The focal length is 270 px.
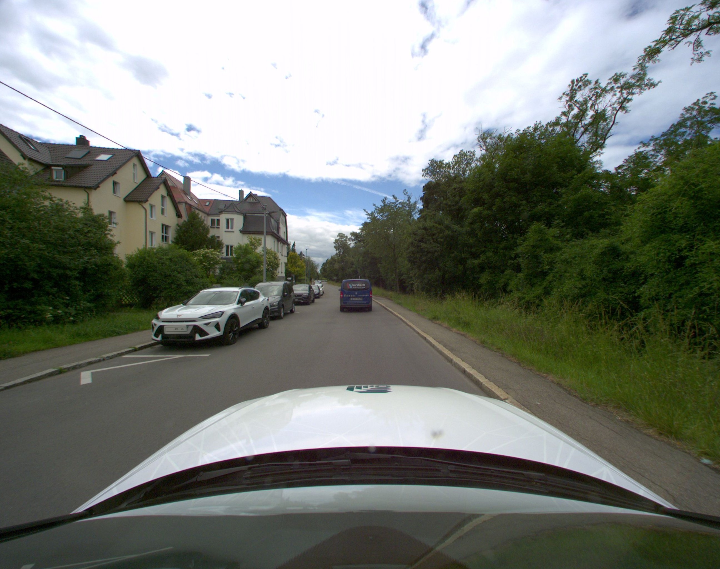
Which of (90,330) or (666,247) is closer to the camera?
(666,247)

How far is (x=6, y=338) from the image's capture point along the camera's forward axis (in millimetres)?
5003

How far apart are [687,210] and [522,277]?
8.29 metres

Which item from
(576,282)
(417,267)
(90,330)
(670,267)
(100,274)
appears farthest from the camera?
(417,267)

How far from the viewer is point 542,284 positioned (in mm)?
12248

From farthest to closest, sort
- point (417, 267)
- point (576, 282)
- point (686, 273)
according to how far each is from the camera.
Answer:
point (417, 267) > point (576, 282) > point (686, 273)

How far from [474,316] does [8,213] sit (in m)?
13.8

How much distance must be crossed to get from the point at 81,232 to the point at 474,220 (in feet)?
63.8

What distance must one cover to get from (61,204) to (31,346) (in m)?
5.58

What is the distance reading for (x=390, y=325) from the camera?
29.6 ft

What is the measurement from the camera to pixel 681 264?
5.03 metres

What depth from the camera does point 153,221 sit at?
28.3 meters

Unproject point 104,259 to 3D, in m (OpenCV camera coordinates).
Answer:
(-9.53, -0.84, 9.86)

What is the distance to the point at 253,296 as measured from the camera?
8793 mm

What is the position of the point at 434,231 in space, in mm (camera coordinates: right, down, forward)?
(5284, -3880, 20545)

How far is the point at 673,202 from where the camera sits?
5077 mm

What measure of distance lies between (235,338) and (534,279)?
1304cm

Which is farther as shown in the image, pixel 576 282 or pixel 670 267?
pixel 576 282

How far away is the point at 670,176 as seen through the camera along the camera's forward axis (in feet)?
15.2

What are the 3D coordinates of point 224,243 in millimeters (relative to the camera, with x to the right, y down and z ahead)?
(-18382, -5121, 35160)

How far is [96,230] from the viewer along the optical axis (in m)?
9.98

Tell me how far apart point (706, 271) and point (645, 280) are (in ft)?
8.18

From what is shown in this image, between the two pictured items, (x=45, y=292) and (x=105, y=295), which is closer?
(x=45, y=292)
